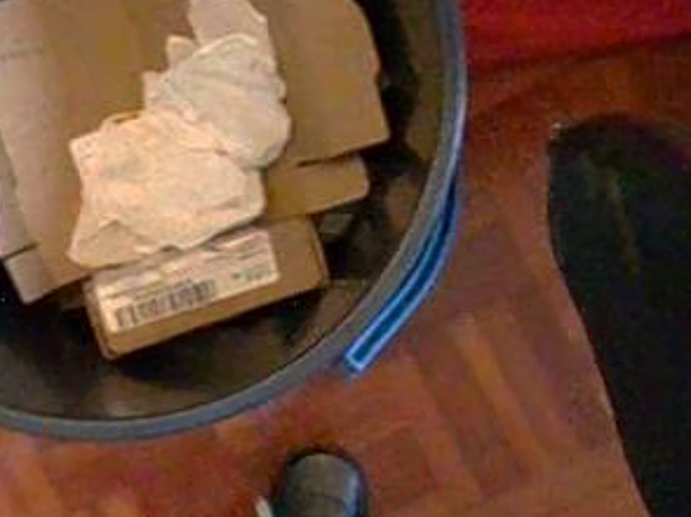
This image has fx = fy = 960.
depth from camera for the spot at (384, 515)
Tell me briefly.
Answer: The camera is 66 cm from the spot at (384, 515).
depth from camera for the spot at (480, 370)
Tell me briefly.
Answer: The camera is 66 cm from the spot at (480, 370).
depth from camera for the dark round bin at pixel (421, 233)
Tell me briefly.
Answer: The camera is 39 cm from the dark round bin at pixel (421, 233).
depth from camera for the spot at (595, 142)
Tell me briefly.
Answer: The camera is 9 cm from the spot at (595, 142).
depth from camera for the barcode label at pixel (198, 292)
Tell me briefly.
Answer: The camera is 48 cm from the barcode label at pixel (198, 292).
